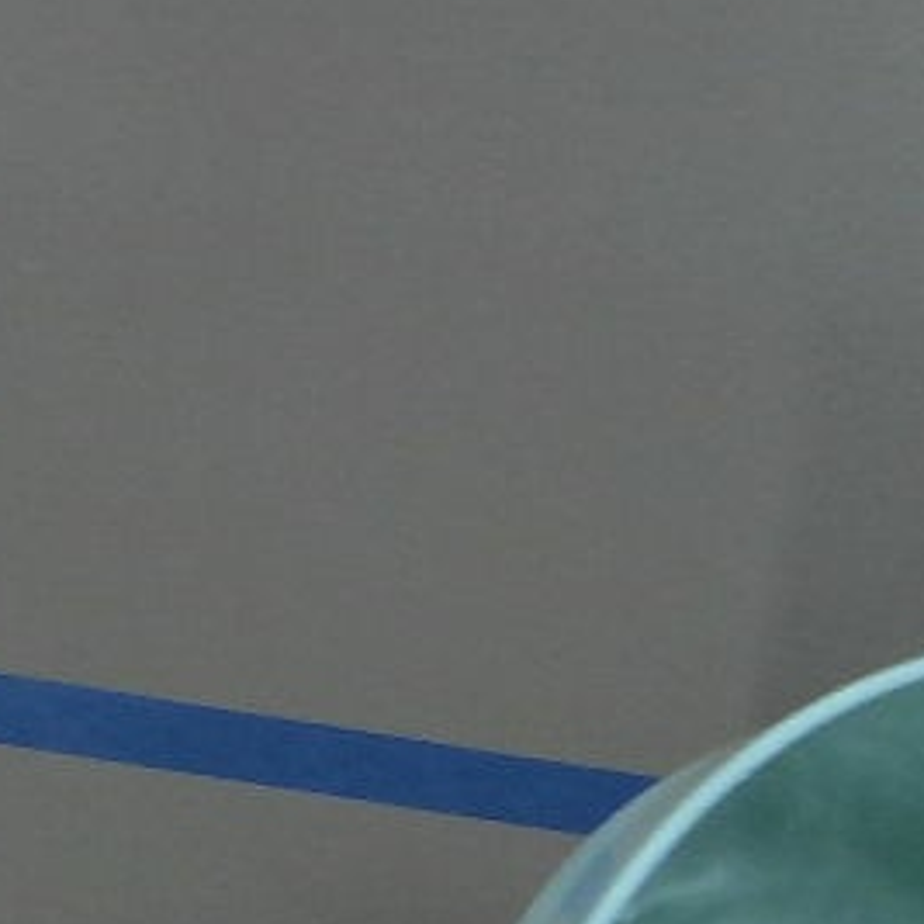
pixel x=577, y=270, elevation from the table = 0.000 metres
